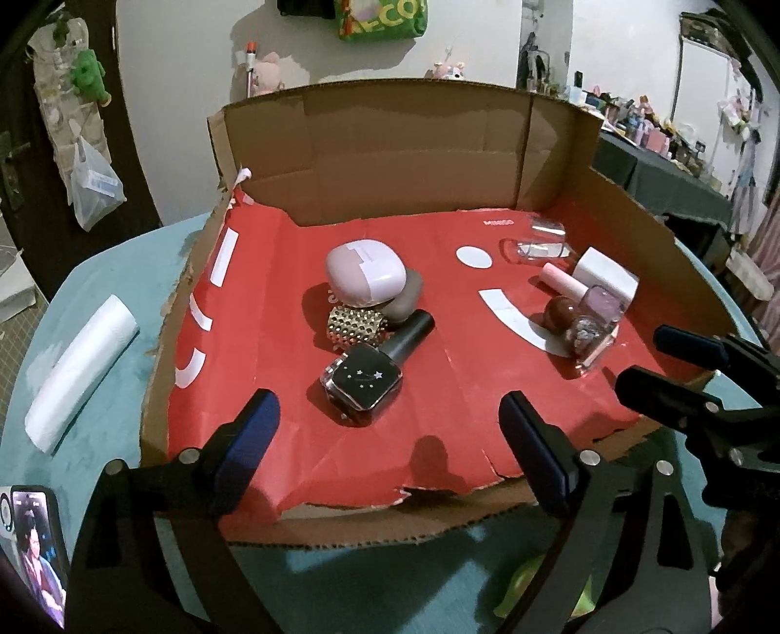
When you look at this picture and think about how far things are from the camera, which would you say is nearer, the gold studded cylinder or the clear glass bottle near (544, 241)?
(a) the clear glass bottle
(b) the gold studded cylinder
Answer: (b)
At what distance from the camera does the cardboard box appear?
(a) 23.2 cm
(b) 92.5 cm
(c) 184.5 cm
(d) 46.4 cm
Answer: (a)
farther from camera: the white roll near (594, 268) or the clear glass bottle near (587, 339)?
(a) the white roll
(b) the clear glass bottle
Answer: (a)
